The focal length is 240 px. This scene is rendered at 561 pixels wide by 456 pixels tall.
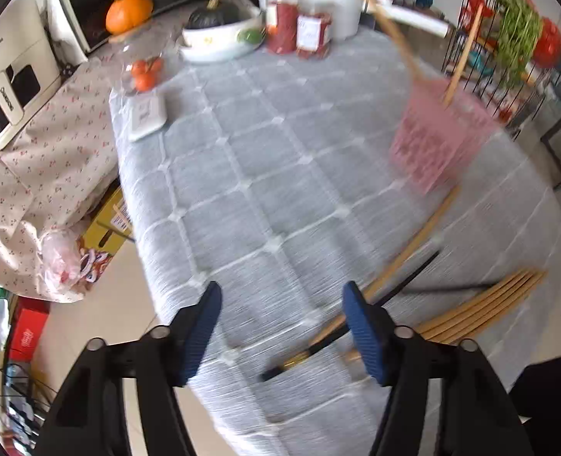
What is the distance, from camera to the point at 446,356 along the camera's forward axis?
0.060 metres

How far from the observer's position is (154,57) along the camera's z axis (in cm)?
32.0

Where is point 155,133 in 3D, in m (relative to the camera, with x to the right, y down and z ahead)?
(-0.167, -0.125, 0.266)

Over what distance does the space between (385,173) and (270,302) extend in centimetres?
17.6

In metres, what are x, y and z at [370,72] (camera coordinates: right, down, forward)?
(0.153, -0.264, 0.320)

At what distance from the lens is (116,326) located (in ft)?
1.554

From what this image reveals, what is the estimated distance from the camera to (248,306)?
0.599 feet

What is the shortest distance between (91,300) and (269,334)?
24.92 inches

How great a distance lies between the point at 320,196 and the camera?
0.731 ft

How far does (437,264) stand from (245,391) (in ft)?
0.665

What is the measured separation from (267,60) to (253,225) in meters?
0.313

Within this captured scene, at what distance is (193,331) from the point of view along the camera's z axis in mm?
77

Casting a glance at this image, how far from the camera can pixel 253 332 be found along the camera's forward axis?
173mm

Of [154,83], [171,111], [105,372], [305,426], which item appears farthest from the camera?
[154,83]

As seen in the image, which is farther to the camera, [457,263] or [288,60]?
[288,60]

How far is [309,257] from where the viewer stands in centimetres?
19.8

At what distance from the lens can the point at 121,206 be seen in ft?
1.604

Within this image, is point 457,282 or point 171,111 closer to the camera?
point 457,282

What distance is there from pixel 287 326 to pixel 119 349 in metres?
0.131

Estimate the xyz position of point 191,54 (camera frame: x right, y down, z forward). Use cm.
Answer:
(-15.7, -30.2, 31.0)

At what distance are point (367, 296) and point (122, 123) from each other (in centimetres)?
42.2

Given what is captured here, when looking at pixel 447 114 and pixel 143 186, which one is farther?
pixel 143 186

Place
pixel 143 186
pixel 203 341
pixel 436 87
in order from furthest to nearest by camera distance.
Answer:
1. pixel 143 186
2. pixel 436 87
3. pixel 203 341
